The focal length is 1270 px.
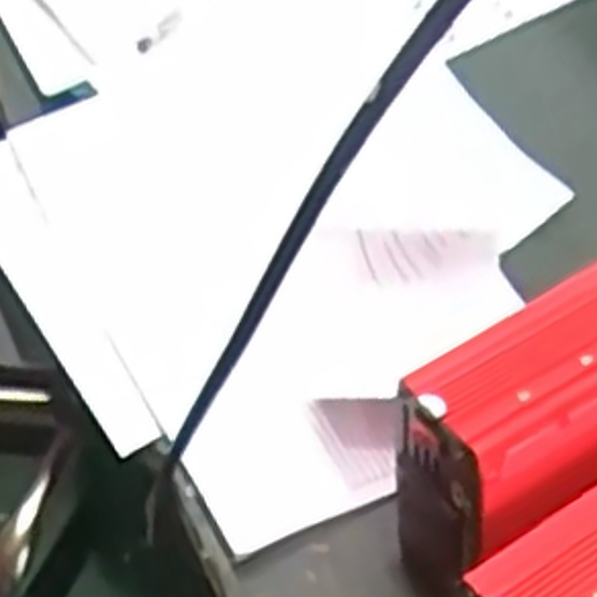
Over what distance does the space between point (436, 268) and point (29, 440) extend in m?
0.805

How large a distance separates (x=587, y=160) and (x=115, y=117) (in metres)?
0.274

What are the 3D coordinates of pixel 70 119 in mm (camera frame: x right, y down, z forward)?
(-135, -105, 753)

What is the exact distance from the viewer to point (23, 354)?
960mm

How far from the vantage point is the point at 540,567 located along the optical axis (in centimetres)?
49.6

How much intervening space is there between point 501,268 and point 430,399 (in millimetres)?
210

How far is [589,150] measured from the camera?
743 mm

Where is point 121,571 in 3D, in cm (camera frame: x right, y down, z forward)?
(-18.5, 28.6, 131.3)

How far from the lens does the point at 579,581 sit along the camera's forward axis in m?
0.492

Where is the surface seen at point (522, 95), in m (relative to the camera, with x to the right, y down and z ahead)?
(0.131, -0.119, 0.779)

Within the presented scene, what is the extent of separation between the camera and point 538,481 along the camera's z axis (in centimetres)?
53.0

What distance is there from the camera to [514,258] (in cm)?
72.4

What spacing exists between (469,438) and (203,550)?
0.182 m

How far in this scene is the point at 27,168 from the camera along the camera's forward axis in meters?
0.744

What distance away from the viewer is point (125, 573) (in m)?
1.316

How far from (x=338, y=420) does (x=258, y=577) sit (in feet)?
0.303

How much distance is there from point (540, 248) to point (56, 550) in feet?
2.525

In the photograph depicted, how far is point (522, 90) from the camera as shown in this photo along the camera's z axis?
77.9cm
